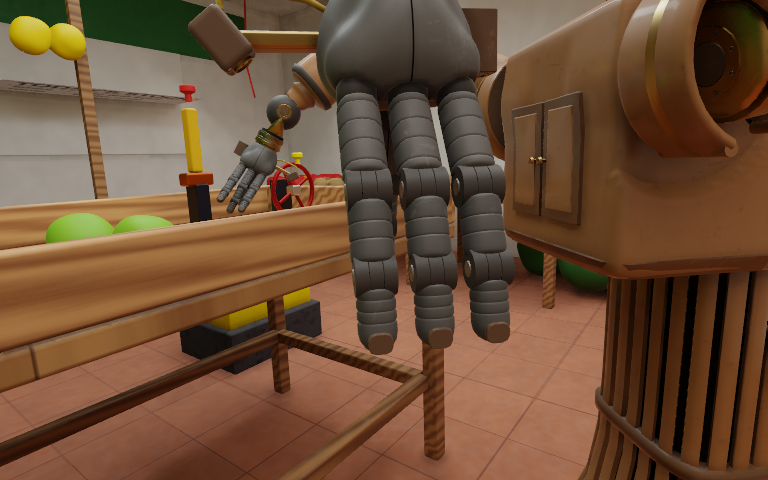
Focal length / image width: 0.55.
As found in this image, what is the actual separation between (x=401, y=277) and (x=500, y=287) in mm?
3844

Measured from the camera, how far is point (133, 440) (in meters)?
1.734

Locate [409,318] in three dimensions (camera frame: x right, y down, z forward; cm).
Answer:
(17.3, 53.4, 295.9)

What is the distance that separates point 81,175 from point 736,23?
5.202 metres

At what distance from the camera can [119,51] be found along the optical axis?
450.6 cm

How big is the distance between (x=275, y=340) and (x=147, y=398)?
1.839 feet

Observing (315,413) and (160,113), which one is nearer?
(315,413)

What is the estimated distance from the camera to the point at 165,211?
1582 mm

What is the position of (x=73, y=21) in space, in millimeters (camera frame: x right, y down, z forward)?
(-1702, -1198, 2386)

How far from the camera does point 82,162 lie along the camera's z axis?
434.4 cm

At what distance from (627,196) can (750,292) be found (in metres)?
0.273

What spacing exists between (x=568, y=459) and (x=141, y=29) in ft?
17.845

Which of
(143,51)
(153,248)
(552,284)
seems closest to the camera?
(153,248)

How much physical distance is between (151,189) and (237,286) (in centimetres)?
479.0

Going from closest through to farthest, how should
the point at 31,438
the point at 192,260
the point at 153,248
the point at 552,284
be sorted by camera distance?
the point at 153,248 → the point at 192,260 → the point at 31,438 → the point at 552,284

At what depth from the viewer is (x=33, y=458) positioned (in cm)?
164.7

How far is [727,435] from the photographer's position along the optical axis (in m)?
0.617

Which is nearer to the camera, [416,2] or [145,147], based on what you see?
[416,2]

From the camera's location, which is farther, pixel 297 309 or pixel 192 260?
pixel 297 309

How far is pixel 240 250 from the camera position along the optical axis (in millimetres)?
778

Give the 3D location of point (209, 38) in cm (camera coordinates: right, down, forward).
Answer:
(-7.9, -9.1, 19.6)

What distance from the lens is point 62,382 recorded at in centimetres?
223.3

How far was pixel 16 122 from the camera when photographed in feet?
12.746
